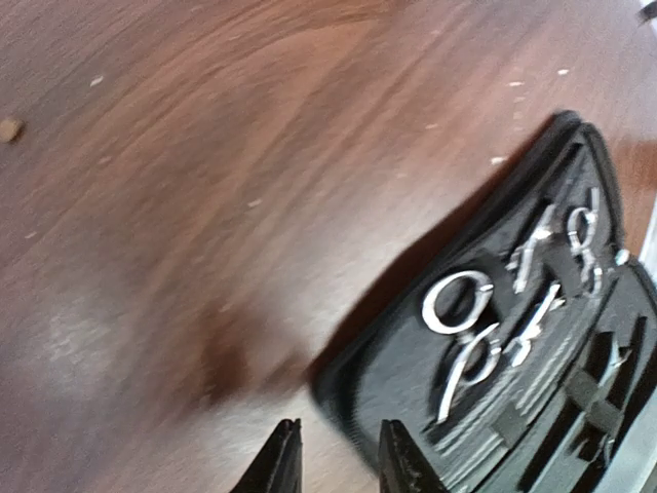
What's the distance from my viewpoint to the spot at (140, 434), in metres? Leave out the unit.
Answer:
0.099
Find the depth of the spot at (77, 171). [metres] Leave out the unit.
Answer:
0.086
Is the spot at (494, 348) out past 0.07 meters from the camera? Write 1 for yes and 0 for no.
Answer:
1
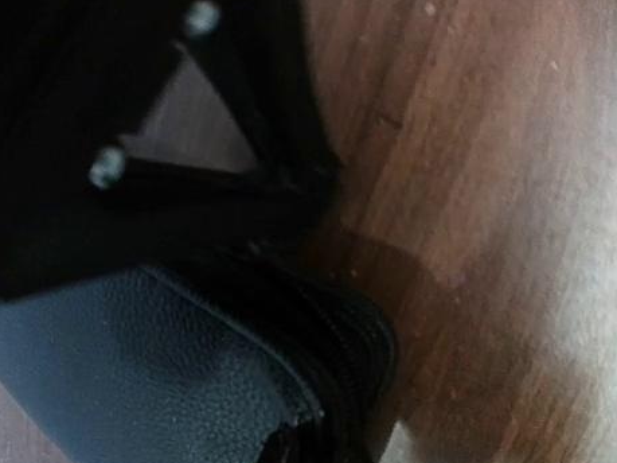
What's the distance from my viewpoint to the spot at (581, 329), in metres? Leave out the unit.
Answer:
0.094
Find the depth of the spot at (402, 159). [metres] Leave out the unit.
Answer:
0.112
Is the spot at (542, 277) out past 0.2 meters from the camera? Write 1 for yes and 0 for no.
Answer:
0
